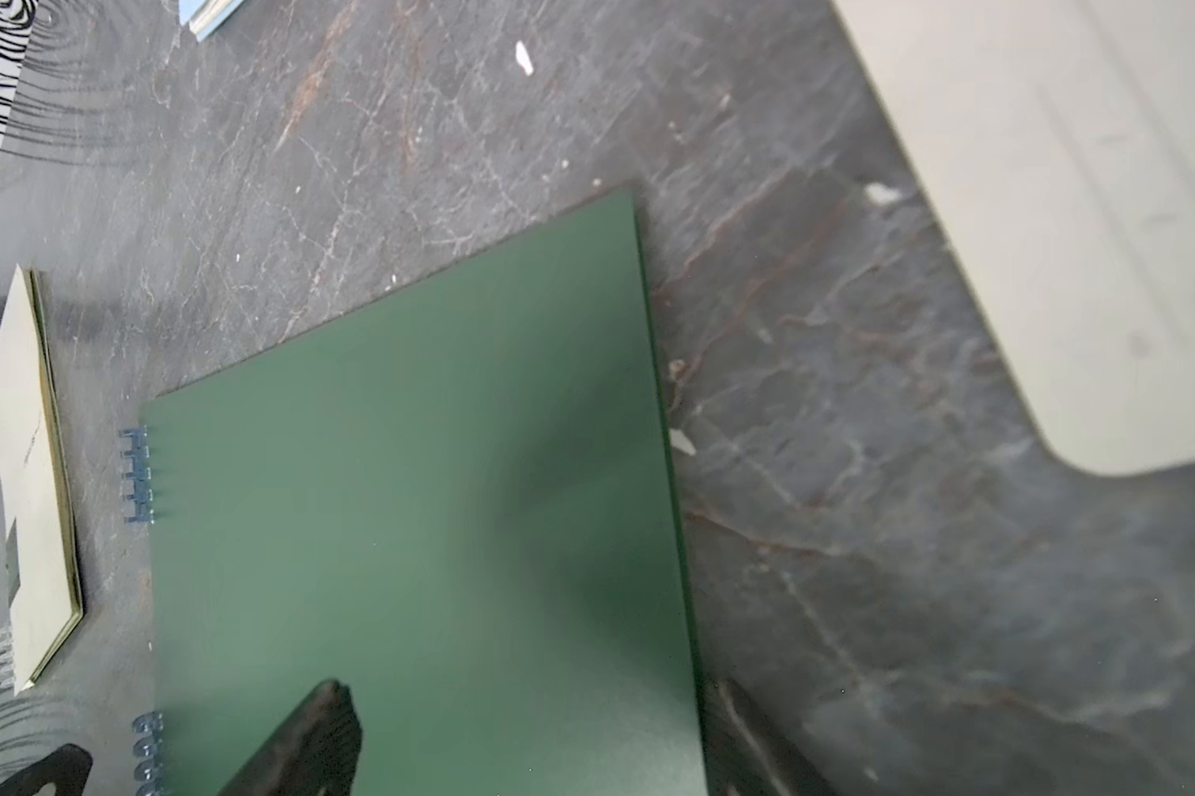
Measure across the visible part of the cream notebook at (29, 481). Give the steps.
Real size ≈ 27.0 cm
Endpoints: (8, 293), (49, 659)
Apparent size = √((49 - 8)² + (659 - 293)²) = 368 px
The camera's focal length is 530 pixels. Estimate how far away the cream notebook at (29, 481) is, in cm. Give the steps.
Depth = focal length × real size / apparent size = 530 × 27.0 / 368 = 38.9 cm
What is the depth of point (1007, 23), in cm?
7.2
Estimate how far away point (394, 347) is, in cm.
14.9
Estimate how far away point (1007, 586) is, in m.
0.073
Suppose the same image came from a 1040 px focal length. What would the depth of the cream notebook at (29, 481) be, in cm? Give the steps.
Depth = focal length × real size / apparent size = 1040 × 27.0 / 368 = 76.3 cm
